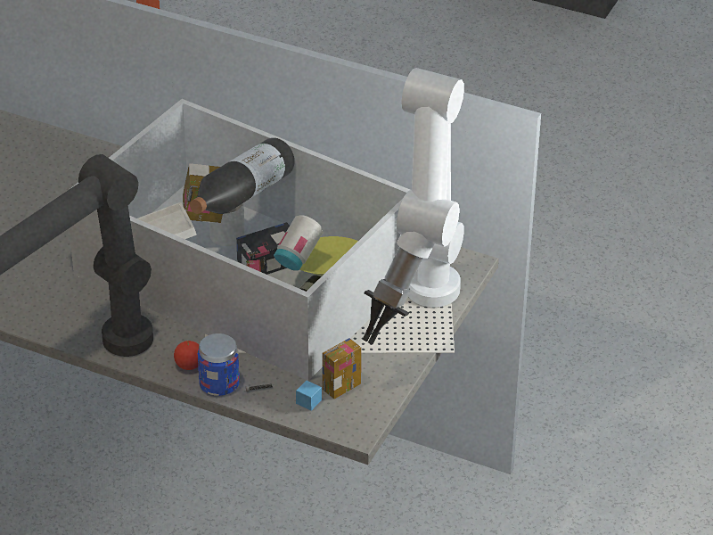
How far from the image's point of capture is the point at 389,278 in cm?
411.5

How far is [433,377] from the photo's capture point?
511.5 centimetres

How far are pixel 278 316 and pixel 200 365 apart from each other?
0.595 feet

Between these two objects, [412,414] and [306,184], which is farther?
[412,414]

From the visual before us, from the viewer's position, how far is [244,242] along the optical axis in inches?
177.45

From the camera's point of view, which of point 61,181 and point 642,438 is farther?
point 642,438

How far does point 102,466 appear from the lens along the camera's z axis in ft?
17.085

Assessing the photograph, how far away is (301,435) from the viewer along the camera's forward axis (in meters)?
4.170

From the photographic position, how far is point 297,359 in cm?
426.2

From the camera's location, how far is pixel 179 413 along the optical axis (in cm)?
535.5

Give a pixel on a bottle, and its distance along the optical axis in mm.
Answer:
(243,176), 4371 mm

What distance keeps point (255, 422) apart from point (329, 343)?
9.01 inches

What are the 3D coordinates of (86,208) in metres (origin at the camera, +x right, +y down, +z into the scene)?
(-0.511, -0.112, 4.033)

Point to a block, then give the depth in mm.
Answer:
(308, 395), 4192 mm

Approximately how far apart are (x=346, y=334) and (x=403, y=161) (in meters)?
0.560

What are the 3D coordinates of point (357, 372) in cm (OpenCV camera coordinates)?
(0.3, 20.8, 424.4)

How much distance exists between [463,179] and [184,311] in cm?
72.9

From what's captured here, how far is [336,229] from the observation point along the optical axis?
4578 millimetres

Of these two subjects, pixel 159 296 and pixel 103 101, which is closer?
pixel 159 296
